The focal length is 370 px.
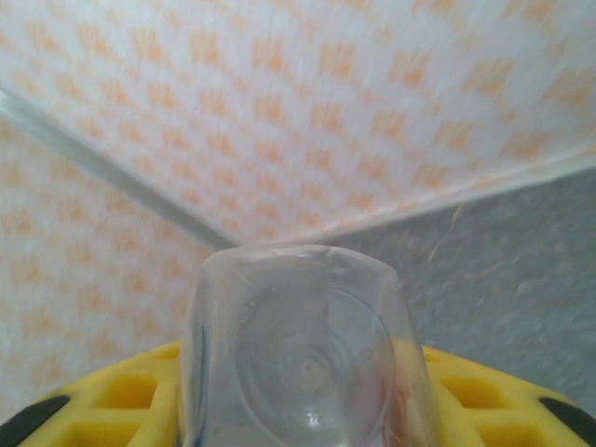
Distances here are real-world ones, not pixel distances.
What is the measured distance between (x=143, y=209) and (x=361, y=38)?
0.63 meters

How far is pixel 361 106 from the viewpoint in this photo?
524 mm

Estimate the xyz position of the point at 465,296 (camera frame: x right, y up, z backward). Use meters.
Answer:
(0.215, -0.100, -0.477)

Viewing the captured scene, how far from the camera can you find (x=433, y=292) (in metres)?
0.52

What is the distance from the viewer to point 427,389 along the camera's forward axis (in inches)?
2.64

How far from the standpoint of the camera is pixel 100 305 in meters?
0.74

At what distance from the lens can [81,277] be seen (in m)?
0.73

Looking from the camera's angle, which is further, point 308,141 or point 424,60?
point 308,141

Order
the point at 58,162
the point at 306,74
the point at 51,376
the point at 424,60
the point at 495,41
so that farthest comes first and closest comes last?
the point at 58,162 > the point at 51,376 > the point at 306,74 > the point at 424,60 > the point at 495,41

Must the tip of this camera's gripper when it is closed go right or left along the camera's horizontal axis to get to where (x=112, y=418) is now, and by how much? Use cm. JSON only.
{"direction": "left", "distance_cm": 3.1}

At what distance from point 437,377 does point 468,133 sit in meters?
0.51

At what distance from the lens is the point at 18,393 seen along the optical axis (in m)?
0.62

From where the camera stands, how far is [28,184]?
2.297ft

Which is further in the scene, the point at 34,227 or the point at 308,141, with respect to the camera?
the point at 34,227

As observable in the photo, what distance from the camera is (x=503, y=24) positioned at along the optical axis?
1.282ft

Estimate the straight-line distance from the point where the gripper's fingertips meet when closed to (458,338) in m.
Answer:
0.42

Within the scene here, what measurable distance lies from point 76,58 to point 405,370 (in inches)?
27.86

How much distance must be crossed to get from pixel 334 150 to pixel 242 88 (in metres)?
0.18

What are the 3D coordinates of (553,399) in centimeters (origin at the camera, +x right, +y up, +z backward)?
(4.4, -3.1, -6.4)

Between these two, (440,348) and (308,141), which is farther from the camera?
(308,141)

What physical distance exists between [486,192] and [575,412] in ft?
1.81

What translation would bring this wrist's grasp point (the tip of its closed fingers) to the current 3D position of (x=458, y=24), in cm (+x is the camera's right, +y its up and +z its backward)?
(17.5, 25.4, -30.9)

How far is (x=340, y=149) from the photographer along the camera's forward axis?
0.60 metres

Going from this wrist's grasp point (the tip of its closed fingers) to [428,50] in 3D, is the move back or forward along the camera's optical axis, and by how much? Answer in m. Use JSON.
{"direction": "forward", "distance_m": 0.340}

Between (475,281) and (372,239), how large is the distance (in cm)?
21.7

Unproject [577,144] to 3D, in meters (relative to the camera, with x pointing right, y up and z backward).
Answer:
(0.367, 0.101, -0.479)

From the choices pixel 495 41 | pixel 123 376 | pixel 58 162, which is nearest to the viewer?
pixel 123 376
